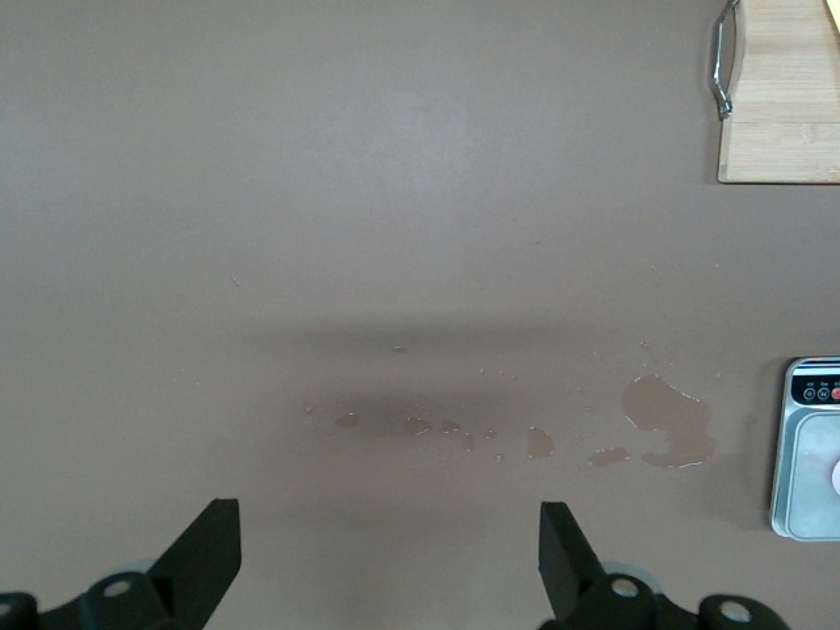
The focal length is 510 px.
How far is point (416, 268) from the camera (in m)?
0.517
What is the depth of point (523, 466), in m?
0.559
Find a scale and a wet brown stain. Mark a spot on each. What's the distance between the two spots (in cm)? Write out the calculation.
Scale: pixel (806, 484), depth ≈ 53.0 cm
Wet brown stain: pixel (654, 406), depth ≈ 54.7 cm
Gap in the image plane ≈ 17.3 cm
Depth gap = 54.7 − 53.0 = 1.7 cm
Straight-line distance = √(gap in the image plane² + depth gap²) = √(17.3² + 1.7²) = 17.4 cm
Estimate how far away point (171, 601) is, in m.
0.112
